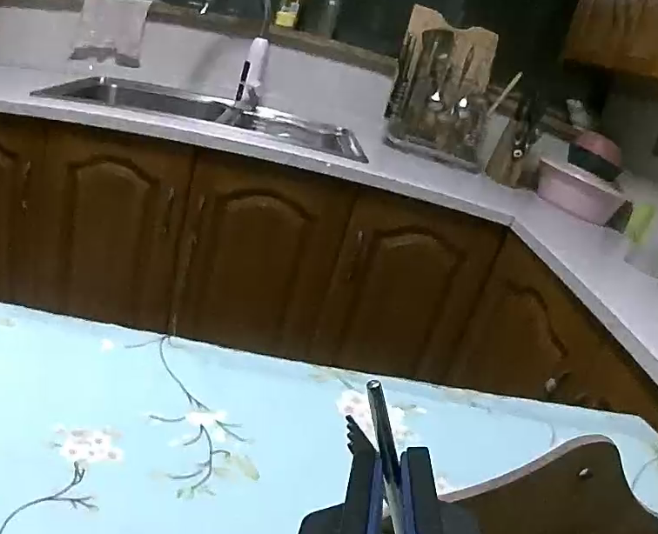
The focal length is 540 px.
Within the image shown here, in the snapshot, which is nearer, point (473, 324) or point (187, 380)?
point (187, 380)

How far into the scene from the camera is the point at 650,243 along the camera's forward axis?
1088 millimetres

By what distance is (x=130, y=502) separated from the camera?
30.4cm

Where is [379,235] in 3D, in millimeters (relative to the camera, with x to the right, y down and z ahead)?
(113, -72, 1206)

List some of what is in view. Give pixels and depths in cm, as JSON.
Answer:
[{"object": "slotted wooden utensil block", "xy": [550, 524], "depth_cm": 18.2}, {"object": "pale blue floral tablecloth", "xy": [63, 455], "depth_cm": 32.0}]

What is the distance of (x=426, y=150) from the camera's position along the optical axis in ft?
5.020

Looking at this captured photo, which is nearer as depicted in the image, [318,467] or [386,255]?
[318,467]

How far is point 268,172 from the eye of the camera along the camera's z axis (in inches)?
44.69

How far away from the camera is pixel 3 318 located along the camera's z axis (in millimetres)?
424

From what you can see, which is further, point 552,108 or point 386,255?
point 552,108

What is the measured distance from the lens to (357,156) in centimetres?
127.6

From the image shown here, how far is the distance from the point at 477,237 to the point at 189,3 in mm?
1202

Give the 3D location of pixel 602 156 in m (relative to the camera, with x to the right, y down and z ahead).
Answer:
(0.822, -0.357, 1.467)

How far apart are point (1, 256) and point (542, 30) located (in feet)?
5.940

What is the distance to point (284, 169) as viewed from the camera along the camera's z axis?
1.133 metres

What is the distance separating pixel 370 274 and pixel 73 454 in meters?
0.963

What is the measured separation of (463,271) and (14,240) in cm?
109.0

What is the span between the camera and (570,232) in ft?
4.074
